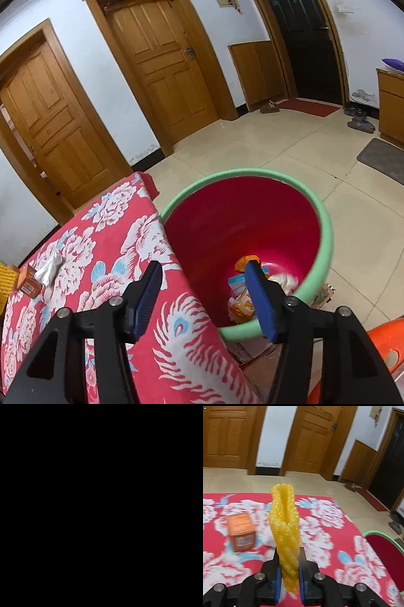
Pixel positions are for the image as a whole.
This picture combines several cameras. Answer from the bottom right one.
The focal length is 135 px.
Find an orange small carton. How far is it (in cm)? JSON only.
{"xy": [242, 532], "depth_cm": 19.8}
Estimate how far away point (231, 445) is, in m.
1.541
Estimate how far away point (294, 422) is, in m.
1.429
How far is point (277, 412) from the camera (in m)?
1.257
